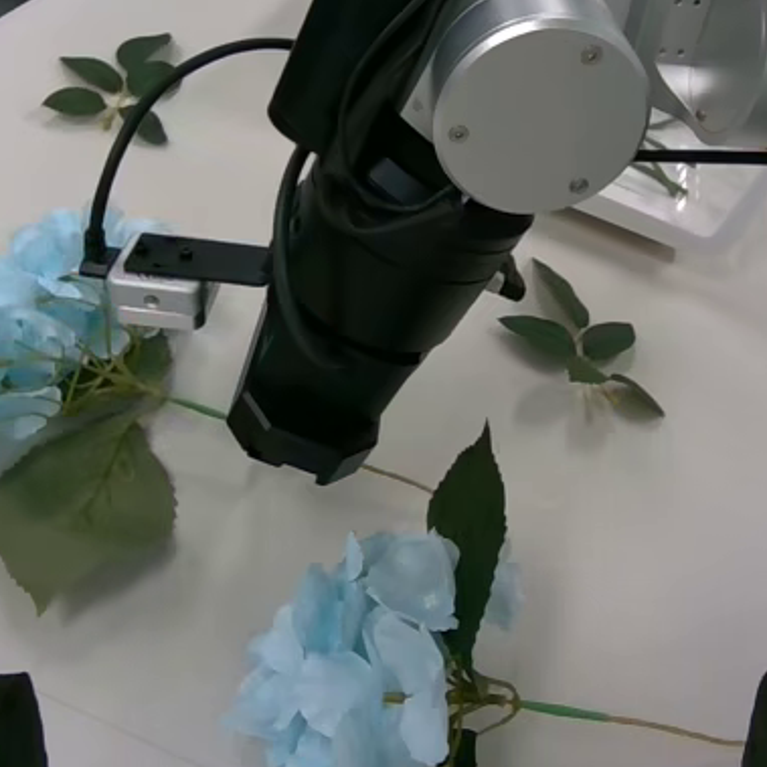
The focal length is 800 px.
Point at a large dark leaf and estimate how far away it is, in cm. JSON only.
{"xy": [472, 498], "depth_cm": 30.4}
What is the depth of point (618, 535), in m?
0.46
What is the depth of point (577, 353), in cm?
55.3
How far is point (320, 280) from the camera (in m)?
0.29
